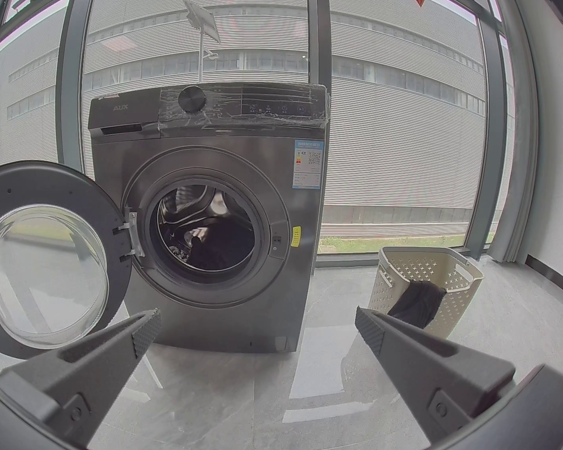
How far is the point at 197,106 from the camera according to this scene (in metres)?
0.370

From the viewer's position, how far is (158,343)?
0.637m

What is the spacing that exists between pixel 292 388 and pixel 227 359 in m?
0.245

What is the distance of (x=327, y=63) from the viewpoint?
80.4cm

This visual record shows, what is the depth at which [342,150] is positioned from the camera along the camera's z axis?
109.5 centimetres

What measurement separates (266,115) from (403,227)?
131.2cm

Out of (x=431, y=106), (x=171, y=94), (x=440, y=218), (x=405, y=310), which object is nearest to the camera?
(x=171, y=94)

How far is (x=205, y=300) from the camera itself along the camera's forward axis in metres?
0.572

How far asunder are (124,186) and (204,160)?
0.753 ft

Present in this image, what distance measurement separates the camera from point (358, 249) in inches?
53.45

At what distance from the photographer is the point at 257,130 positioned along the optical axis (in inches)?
16.35

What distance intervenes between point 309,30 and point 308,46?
0.296 feet

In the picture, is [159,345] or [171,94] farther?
[159,345]

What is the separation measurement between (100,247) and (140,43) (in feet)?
3.941

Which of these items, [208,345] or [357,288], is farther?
[357,288]

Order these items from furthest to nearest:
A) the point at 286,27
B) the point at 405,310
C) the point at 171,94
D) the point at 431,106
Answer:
the point at 431,106 → the point at 286,27 → the point at 405,310 → the point at 171,94

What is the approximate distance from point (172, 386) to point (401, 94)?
173.2 centimetres

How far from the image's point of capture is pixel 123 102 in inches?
13.67

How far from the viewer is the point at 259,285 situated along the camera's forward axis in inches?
22.40

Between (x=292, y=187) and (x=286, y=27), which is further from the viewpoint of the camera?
(x=286, y=27)

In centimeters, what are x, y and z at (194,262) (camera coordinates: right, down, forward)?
(-28.1, 12.4, 63.2)

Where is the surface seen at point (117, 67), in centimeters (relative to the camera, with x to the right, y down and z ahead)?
(-93.1, -91.7, 75.9)

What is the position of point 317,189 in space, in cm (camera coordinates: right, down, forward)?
(8.5, -8.2, 48.3)
